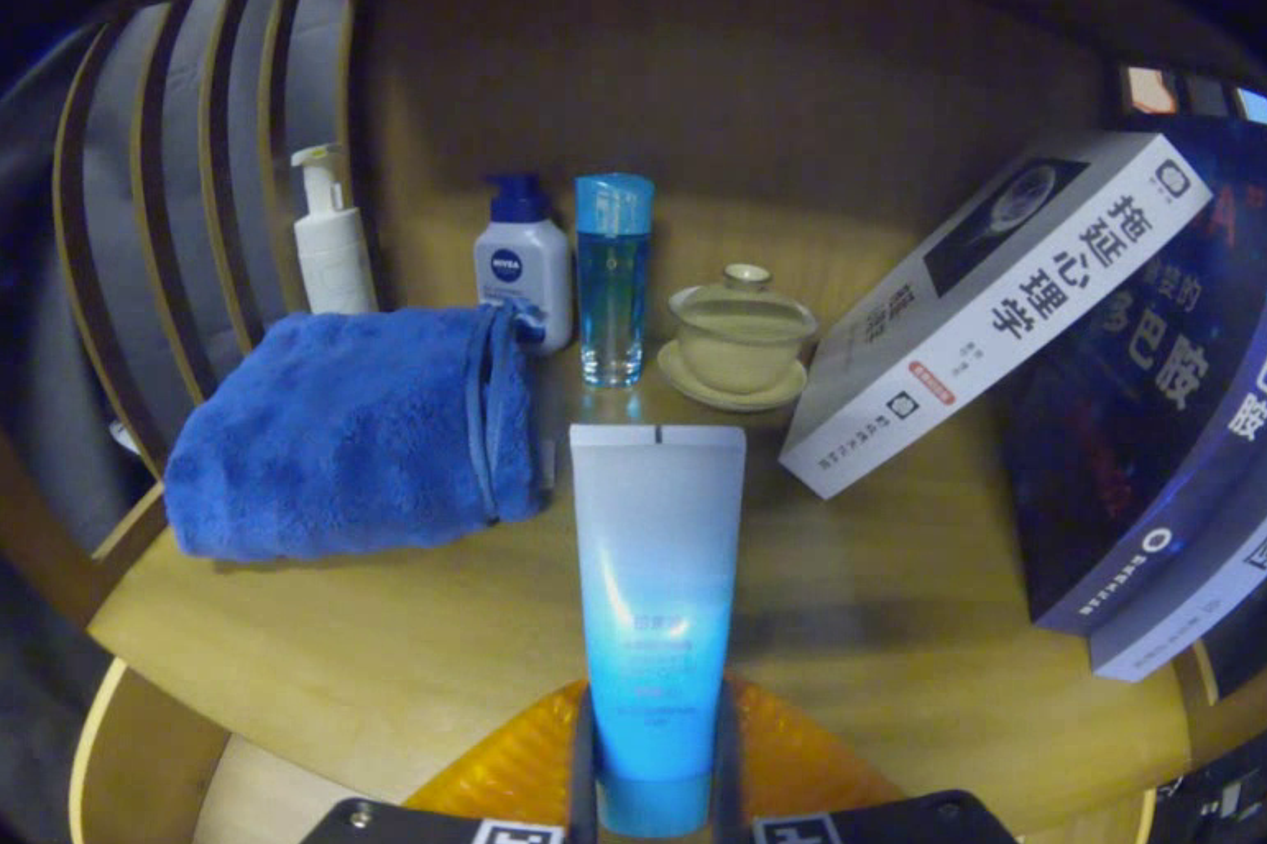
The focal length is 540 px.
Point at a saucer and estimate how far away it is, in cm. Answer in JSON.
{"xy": [786, 388], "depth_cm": 28.9}
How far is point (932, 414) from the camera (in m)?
0.20
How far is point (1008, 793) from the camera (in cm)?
13.0
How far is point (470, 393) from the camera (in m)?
0.19
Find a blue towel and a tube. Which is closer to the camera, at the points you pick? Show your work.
Blue towel: pixel (355, 450), depth ≈ 17.5 cm
Tube: pixel (654, 475), depth ≈ 10.3 cm
Comparison: 10.3 < 17.5
Closer to the camera: tube
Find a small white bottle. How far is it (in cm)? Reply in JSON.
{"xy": [523, 248], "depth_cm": 28.3}
